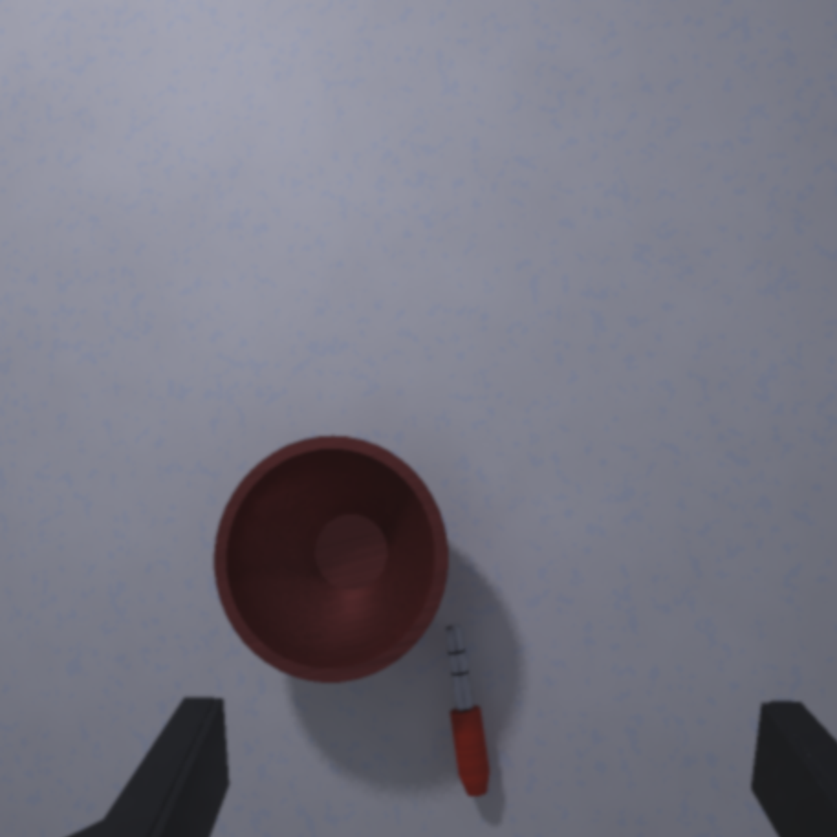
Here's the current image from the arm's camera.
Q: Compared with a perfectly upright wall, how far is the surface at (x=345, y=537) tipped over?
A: Around 90°.
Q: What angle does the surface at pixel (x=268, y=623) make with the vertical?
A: Around 28°.
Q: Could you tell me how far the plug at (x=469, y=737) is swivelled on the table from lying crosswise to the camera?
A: Around 82°.
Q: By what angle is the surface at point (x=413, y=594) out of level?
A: Around 55°.
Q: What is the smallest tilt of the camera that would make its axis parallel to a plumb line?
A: Around 12°.
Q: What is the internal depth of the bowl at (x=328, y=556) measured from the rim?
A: Around 1.2 in.
